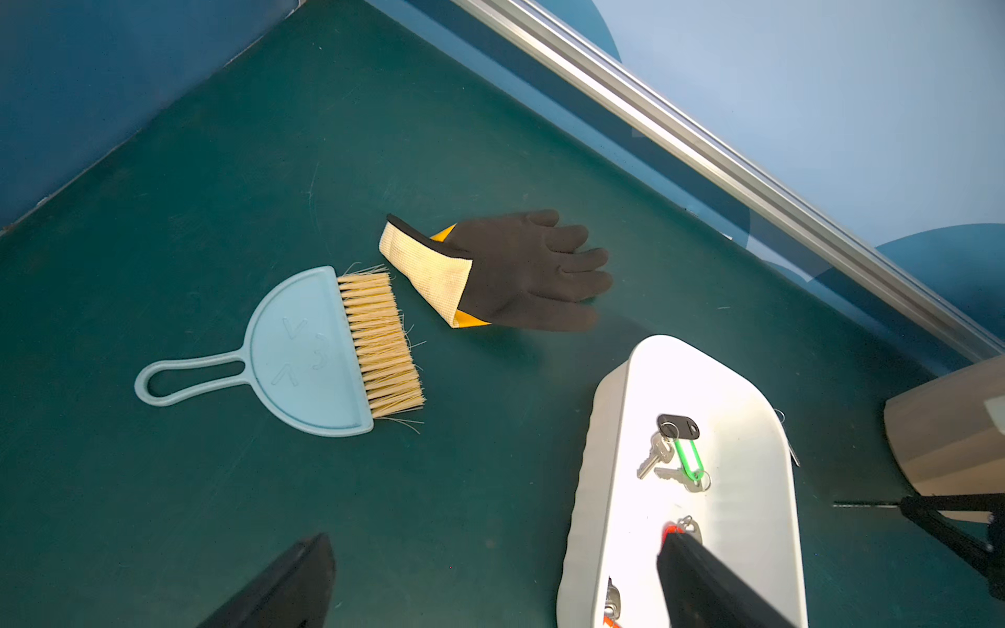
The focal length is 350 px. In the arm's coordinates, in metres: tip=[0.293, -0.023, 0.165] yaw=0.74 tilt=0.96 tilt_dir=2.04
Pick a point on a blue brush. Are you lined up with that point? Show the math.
Blue brush: pixel (322, 353)
Where the gripper would land if it went straight down: (409, 521)
Gap right in the picture ~ -0.069 m
Gap up in the picture ~ 0.096 m
Picture right, in the arm's axes = (cos(yaw), sin(yaw)) = (cos(0.74), sin(0.74)) = (0.738, 0.674)
Picture up, in the arm's axes = (-sin(yaw), cos(yaw)) = (-0.674, 0.738)
Move = gap right * picture right + gap up * picture up = -0.069 * (0.738, 0.674) + 0.096 * (-0.674, 0.738) = (-0.116, 0.024) m
New position = tip + move = (0.293, -0.023) + (-0.116, 0.024) = (0.177, 0.001) m
Distance to move = sqrt((-0.116)**2 + 0.024**2) = 0.118 m
Lined up (within 0.02 m)? 0.118 >= 0.02, so no
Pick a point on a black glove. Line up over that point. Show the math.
Black glove: pixel (532, 272)
Where the gripper would land if it went straight down: (409, 521)
Gap right in the picture ~ 0.084 m
Gap up in the picture ~ 0.184 m
Picture right, in the arm's axes = (cos(yaw), sin(yaw)) = (cos(0.74), sin(0.74)) = (0.738, 0.674)
Picture up, in the arm's axes = (-sin(yaw), cos(yaw)) = (-0.674, 0.738)
Move = gap right * picture right + gap up * picture up = 0.084 * (0.738, 0.674) + 0.184 * (-0.674, 0.738) = (-0.062, 0.192) m
New position = tip + move = (0.293, -0.023) + (-0.062, 0.192) = (0.231, 0.169) m
Distance to move = sqrt((-0.062)**2 + 0.192**2) = 0.202 m
Lined up to begin with (within 0.02 m)? 0.202 >= 0.02, so no
